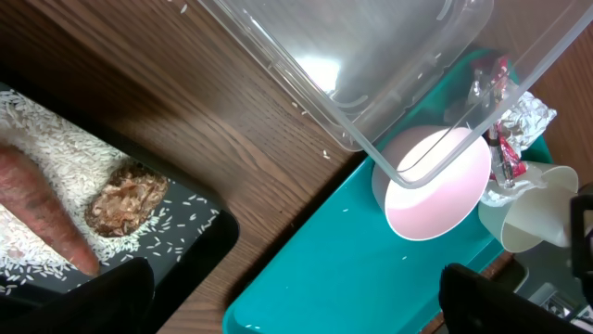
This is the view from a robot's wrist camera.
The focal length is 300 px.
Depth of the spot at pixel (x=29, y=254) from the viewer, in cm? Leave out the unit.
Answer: 23.2
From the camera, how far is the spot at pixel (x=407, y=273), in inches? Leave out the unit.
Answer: 15.9
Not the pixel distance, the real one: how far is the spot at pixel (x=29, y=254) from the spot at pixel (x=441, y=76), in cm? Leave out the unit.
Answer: 38.8
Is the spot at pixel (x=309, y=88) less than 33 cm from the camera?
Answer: yes
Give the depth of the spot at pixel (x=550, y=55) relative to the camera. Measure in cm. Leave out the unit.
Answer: 19.2
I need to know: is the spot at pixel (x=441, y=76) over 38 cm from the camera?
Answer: no
